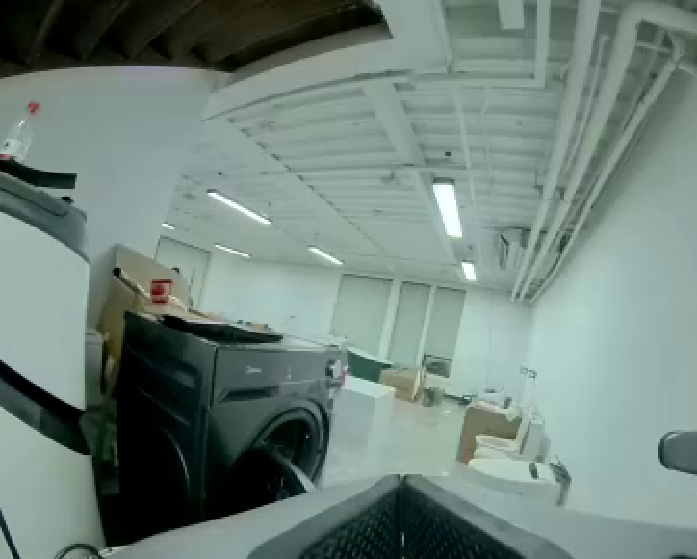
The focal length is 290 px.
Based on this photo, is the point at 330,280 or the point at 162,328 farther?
the point at 330,280

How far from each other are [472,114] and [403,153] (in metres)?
0.665

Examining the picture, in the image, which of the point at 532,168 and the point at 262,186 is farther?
the point at 262,186

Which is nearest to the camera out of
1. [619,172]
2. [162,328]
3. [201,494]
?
[201,494]

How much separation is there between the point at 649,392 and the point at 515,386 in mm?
4361

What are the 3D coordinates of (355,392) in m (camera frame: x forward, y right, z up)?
(2.909, 0.050, -1.182)

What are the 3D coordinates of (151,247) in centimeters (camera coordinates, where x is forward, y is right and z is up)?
(196.5, -141.4, 26.4)

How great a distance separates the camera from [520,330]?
4.829 m

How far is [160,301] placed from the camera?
50.57 inches

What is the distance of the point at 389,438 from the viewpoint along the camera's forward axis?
10.257 feet

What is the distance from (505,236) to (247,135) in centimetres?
331.0

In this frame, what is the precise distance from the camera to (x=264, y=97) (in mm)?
2019

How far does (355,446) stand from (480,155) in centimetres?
313.4

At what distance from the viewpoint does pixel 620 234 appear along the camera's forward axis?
1511mm

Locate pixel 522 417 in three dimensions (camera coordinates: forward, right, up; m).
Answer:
(2.416, 1.782, -1.390)

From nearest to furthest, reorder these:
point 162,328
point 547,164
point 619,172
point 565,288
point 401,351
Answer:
point 162,328 → point 619,172 → point 547,164 → point 565,288 → point 401,351

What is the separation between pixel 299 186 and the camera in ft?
12.618

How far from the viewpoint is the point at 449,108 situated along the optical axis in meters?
2.030

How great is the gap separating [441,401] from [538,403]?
2.564m

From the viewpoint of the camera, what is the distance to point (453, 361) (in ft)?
16.840

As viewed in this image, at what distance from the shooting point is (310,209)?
4.443m

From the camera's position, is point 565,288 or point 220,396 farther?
point 565,288

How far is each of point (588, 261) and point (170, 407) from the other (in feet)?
10.312
